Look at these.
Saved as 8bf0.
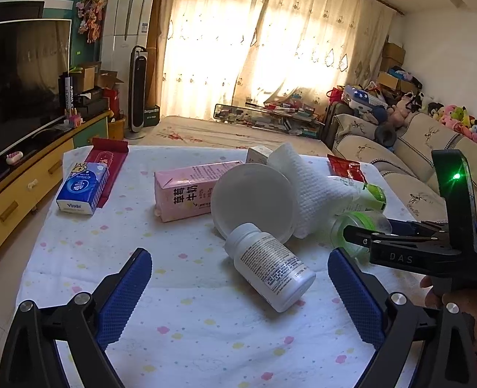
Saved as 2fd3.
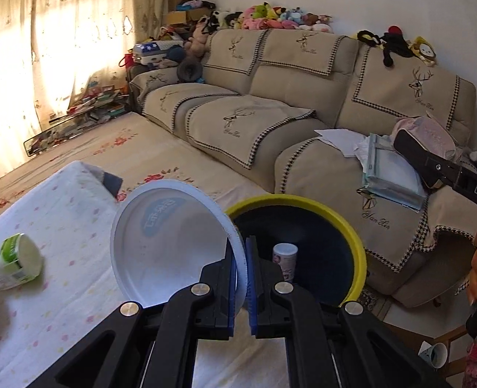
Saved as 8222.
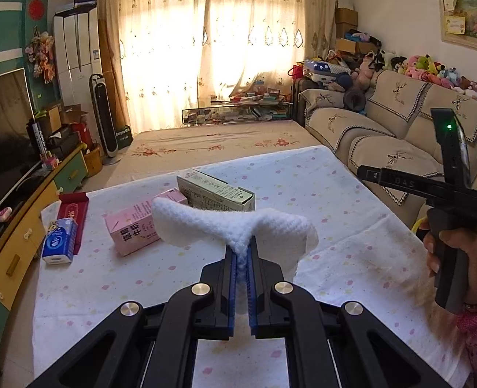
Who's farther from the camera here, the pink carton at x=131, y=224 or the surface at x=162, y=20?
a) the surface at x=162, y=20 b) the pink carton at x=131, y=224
a
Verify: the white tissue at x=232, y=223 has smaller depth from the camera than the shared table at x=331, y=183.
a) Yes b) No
a
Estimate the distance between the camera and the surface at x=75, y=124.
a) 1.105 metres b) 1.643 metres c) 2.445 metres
b
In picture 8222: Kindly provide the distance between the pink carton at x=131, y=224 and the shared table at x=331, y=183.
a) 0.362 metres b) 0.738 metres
a
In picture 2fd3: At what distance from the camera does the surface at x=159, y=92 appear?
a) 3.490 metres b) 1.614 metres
b
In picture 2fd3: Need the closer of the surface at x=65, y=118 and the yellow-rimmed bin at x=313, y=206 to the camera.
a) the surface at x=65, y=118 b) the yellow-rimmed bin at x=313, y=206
b
